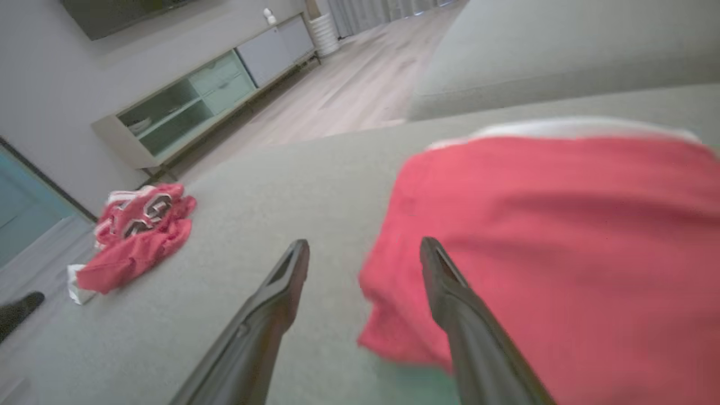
The low cabinet at (208, 102) sits 1.98 metres from the camera.
The camera sees point (179, 86) at a depth of 1.88 metres.
In this photo, of point (230, 32) and point (444, 54), the one closer to the camera is point (444, 54).
Relative to the camera, point (505, 82) sits at a depth of 0.45 metres.
The depth of point (511, 136) is 0.17 metres.
Out of point (421, 175) and point (315, 36), closest to the camera is point (421, 175).
A straight line from point (444, 54) to the low cabinet at (208, 102) would be 1.96 metres long.
